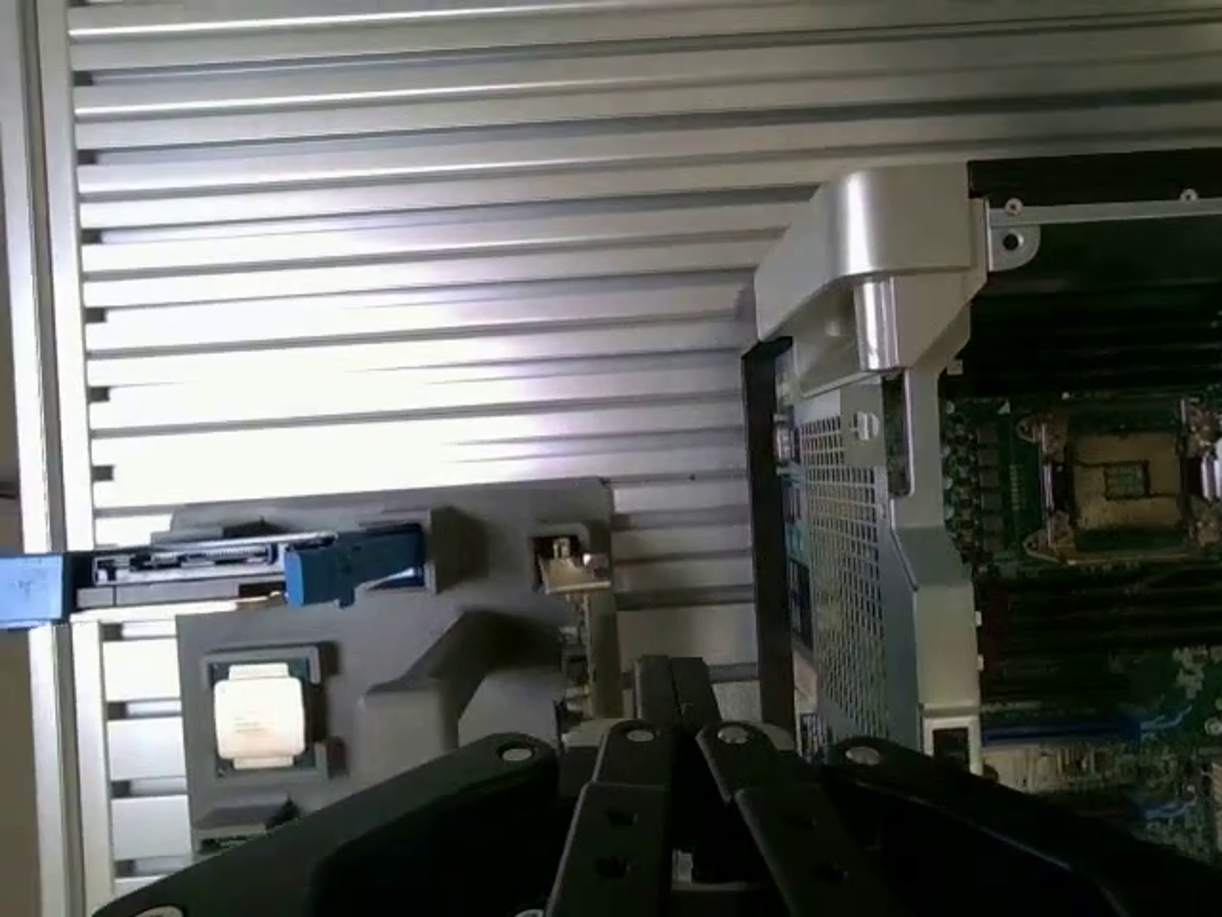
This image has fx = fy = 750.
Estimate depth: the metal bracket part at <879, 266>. ~21.0 cm
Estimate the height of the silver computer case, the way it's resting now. ~16.9 cm
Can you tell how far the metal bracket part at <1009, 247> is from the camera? ~21.4 cm
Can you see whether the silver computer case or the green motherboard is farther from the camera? the green motherboard
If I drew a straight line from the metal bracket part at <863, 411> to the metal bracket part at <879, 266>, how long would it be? ~4.4 cm
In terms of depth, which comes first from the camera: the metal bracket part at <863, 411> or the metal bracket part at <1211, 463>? the metal bracket part at <863, 411>
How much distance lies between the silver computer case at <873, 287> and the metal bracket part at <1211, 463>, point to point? ~25.8 cm
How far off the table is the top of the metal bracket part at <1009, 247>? ~16.6 cm
